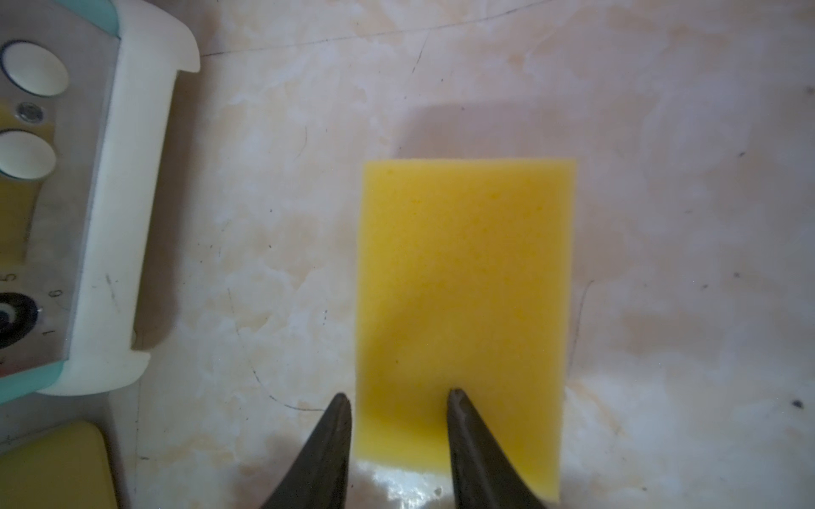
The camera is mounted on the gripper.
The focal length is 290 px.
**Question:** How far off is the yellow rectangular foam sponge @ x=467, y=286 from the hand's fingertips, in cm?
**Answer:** 4.6

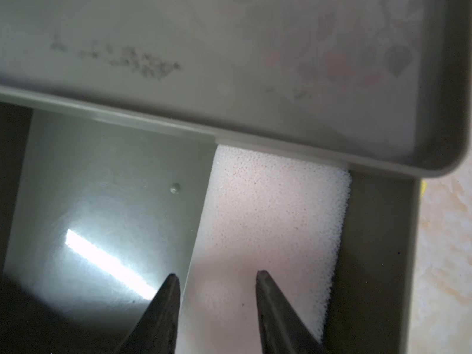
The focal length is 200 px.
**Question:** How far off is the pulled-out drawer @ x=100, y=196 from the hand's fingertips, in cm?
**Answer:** 8.6

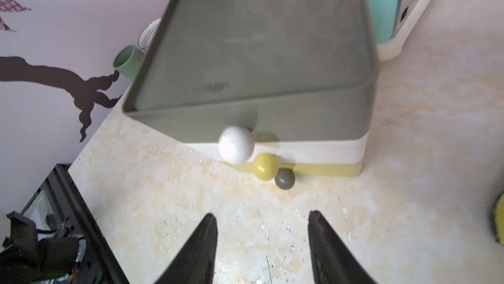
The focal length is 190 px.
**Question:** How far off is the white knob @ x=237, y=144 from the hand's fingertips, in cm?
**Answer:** 5.5

